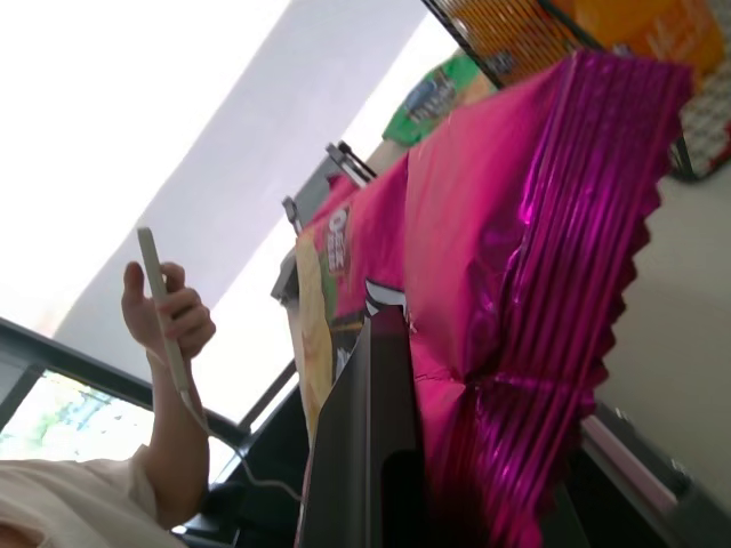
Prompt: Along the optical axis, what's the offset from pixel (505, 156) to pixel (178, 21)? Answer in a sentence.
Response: It's 27.9 inches deeper.

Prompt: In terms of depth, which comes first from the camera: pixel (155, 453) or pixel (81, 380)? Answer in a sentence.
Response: Pretty sure it's pixel (155, 453).

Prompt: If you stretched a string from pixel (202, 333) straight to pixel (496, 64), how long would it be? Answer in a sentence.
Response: The distance is about 16.6 inches.

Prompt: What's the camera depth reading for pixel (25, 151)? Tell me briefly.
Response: Maybe 33.2 inches.

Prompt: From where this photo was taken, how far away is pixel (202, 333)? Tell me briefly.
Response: About 20.8 inches from the camera.

